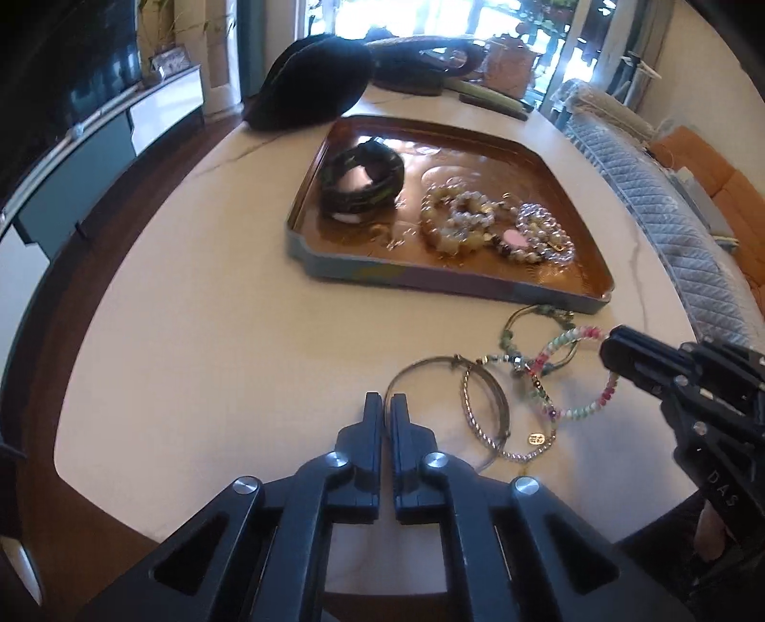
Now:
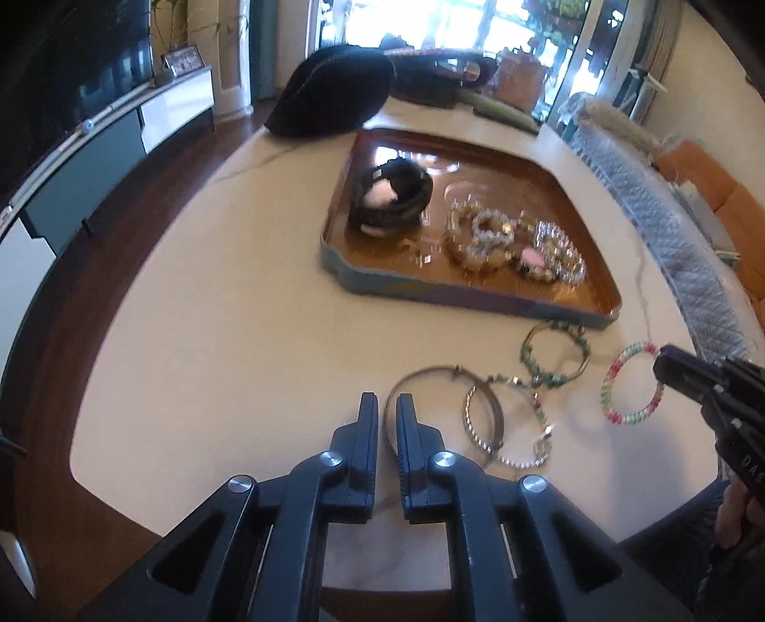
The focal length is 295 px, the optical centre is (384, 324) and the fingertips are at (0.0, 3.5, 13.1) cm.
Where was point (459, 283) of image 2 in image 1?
[433, 266]
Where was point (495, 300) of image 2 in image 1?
[473, 282]
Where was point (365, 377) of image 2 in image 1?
[333, 368]
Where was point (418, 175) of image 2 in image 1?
[389, 158]
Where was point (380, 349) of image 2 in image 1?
[348, 338]
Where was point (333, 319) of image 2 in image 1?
[299, 308]
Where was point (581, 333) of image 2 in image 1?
[569, 317]
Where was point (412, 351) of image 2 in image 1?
[384, 340]
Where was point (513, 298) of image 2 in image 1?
[493, 280]
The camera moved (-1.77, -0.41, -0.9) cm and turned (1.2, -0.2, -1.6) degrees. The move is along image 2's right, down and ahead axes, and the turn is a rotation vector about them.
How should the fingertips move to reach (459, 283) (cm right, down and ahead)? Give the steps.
Match in image 1: (433, 266)
Lens distortion: small
Corrected for the turn = (433, 266) rotated by (-1.2, 0.2, 1.6) degrees = (435, 274)
Parallax in x = 435 - 459 = -24 px
Pixels from centre = 435 - 384 = 51 px
Depth = (focal length * move right - pixels from centre * move ahead) / parallax = (295 * (-1.77) - 51 * (-0.9)) / (-24) = (-522.15 - (-45.9)) / (-24) = -476.25 / (-24) = 19.8 cm
Right of the camera ≈ 5.2 cm
Down from the camera ≈ -2.9 cm
From the fingertips = (right, down, depth) - fingertips = (5.2, -2.9, 19.8) - (0.0, 3.5, 13.1) = (5.2, -6.4, 6.7) cm
Would the fingertips close on that exact spot? no
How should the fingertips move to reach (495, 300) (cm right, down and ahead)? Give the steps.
Match in image 1: (473, 282)
Lens distortion: too large to triangulate
Depth ≈ 17.9 cm
Right of the camera ≈ 7.1 cm
Down from the camera ≈ -1.6 cm
From the fingertips = (right, down, depth) - fingertips = (7.1, -1.6, 17.9) - (0.0, 3.5, 13.1) = (7.1, -5.1, 4.8) cm
Would the fingertips close on that exact spot? no
